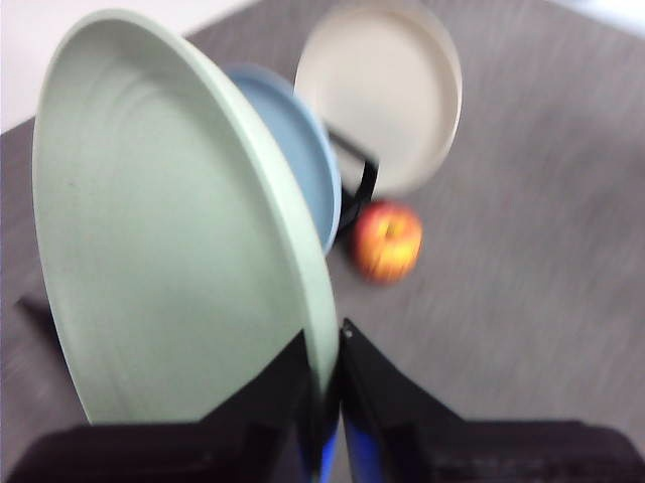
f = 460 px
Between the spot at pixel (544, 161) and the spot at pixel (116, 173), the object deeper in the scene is the spot at pixel (544, 161).
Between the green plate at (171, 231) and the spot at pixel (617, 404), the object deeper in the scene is the spot at pixel (617, 404).
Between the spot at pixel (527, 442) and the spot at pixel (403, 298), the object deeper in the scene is the spot at pixel (403, 298).
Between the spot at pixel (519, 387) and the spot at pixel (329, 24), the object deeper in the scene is the spot at pixel (329, 24).
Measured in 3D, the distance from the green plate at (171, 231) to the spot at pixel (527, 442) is 6 inches.
